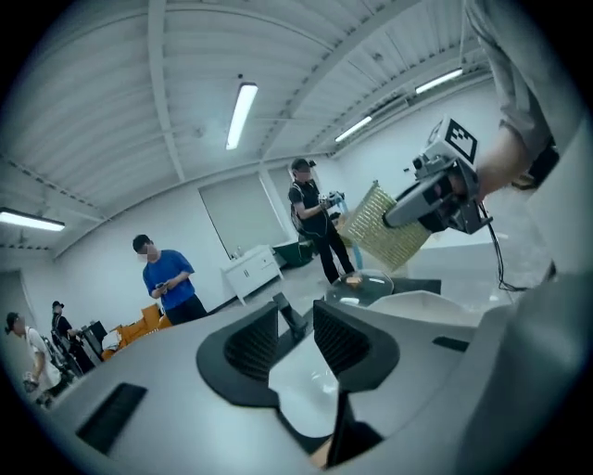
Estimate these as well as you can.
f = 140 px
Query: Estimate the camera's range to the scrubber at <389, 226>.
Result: about 0.17 m
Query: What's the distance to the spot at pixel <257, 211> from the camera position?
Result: about 3.39 m
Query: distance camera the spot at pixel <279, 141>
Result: about 3.01 m
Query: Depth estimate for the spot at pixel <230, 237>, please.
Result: about 2.97 m
